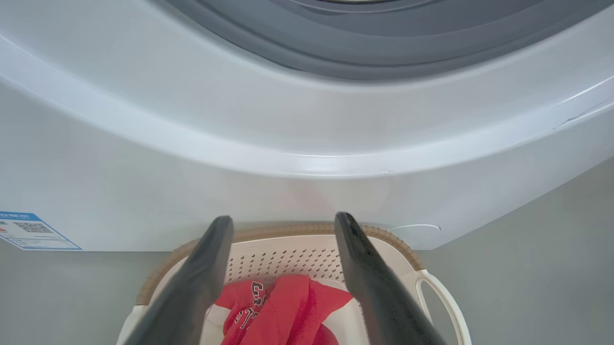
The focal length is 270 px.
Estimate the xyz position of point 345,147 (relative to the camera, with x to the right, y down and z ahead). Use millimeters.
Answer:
(29, -19, 211)

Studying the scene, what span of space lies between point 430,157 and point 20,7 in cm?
25.4

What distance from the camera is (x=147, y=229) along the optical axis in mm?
240

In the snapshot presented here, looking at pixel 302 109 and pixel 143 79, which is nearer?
pixel 143 79

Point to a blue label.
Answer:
(19, 230)

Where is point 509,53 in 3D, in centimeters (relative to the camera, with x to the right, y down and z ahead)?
(11.9, -7.0, 15.9)

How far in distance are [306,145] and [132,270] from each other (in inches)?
11.26

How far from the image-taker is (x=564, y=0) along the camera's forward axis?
0.131 meters

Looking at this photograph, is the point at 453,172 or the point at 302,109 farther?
the point at 453,172

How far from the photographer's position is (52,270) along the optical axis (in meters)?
0.288

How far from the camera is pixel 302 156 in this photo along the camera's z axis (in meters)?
0.208

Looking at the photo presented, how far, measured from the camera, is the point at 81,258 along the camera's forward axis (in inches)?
11.97

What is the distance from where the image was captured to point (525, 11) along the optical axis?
0.137 meters

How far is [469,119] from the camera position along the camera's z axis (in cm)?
20.2

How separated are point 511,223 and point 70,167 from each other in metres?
0.693

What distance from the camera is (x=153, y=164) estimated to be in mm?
168

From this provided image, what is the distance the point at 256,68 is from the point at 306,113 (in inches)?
1.83

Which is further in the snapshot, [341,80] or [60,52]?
[341,80]
